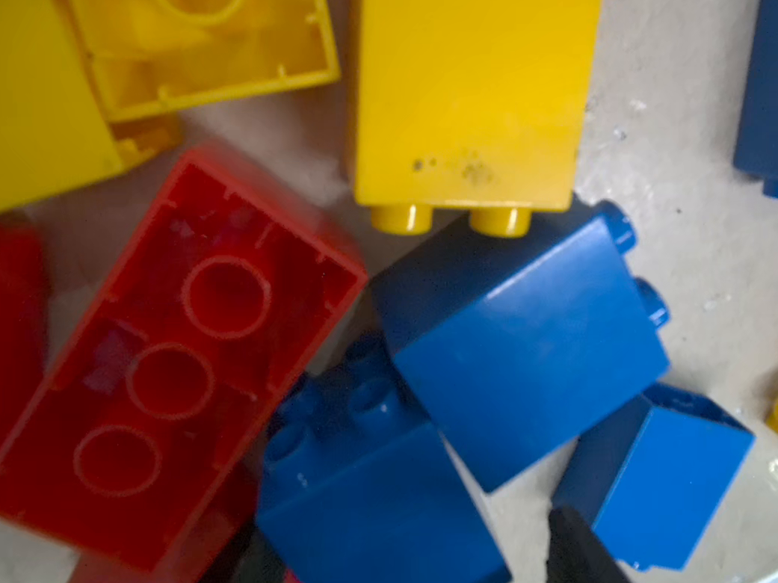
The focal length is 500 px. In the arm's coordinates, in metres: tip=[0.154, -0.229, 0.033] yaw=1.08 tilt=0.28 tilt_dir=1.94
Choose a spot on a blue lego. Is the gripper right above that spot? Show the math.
Blue lego: at (378, 537)
Spot straight below the gripper: (413, 539)
Offset right in the image ≈ -0.007 m
Offset up in the image ≈ 0.007 m
Image right, in the arm's axes = (cos(yaw), sin(yaw)) = (cos(1.08), sin(1.08)) = (0.471, 0.882)
Image up, in the arm's axes = (-sin(yaw), cos(yaw)) = (-0.882, 0.471)
Move = offset right · image right + offset up · image up = -0.007 · (0.471, 0.882) + 0.007 · (-0.882, 0.471) = (-0.009, -0.003) m
Target = tip + move = (0.154, -0.229) + (-0.009, -0.003) = (0.145, -0.232) m
Distance to move = √((-0.009)² + (-0.003)²) = 0.009 m
Lined up (within 0.02 m)? 0.009 < 0.02, so yes
